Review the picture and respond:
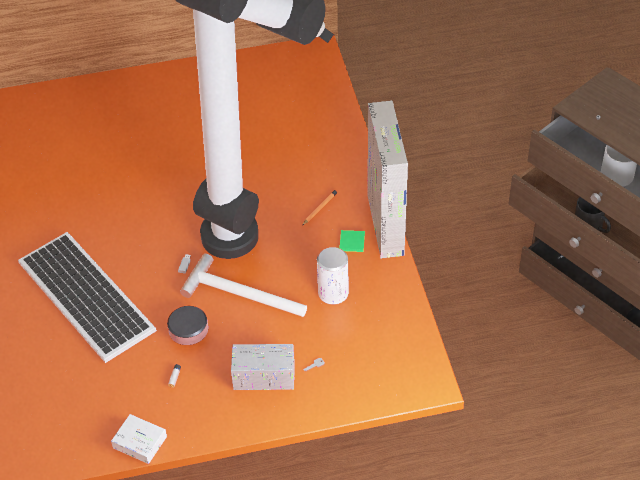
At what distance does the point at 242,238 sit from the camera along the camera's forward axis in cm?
284.1

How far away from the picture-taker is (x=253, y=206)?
2800 millimetres

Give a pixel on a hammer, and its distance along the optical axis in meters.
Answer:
[236,288], 2.762 meters

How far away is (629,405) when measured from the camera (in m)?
3.550

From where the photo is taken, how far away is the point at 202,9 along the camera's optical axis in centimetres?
236.8

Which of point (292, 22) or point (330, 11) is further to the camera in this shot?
point (330, 11)

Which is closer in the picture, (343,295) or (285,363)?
(285,363)

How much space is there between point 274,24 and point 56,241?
75.2 centimetres

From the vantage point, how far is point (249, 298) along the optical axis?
276.0 centimetres

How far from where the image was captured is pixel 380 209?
8.960 ft

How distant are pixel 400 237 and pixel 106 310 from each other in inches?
25.93

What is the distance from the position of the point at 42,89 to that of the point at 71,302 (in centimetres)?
71.9

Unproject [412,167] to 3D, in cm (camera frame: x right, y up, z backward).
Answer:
(30.4, 23.8, -417.1)

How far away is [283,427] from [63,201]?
0.820m

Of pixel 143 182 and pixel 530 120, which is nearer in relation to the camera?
pixel 143 182

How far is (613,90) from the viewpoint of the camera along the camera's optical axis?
3.452m

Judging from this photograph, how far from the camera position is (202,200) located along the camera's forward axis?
2.772 meters

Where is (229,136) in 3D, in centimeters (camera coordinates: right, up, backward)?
(-18.6, 21.3, -261.5)
